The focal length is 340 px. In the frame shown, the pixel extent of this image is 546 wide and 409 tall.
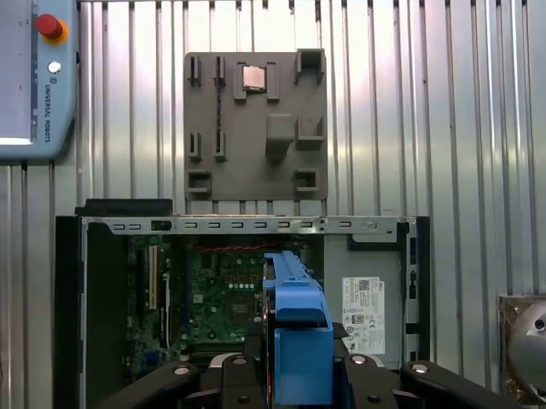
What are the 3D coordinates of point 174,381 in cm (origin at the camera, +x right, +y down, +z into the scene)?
(-2.9, 5.1, 10.0)

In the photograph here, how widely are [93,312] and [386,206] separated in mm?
403

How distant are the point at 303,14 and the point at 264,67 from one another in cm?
10.9

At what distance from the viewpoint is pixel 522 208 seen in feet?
1.666

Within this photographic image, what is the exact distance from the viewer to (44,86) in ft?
1.510

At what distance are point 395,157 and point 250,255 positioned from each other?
0.852 feet

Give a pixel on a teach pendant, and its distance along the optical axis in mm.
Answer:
(33,86), 464 mm

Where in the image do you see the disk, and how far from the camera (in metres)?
(299, 342), 0.121 metres

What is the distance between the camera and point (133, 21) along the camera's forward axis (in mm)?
504

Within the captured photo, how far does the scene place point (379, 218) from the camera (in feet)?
1.076

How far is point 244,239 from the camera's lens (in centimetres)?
46.8

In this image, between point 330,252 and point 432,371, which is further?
point 330,252

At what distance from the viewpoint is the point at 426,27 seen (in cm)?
51.3

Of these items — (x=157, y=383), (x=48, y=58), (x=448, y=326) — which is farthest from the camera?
(x=448, y=326)

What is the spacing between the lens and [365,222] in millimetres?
328

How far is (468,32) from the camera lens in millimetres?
514

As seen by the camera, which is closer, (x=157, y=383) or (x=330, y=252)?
(x=157, y=383)

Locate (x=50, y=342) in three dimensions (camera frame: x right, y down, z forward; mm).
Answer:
(-320, 196, 487)

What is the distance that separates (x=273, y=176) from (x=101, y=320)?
0.927 feet
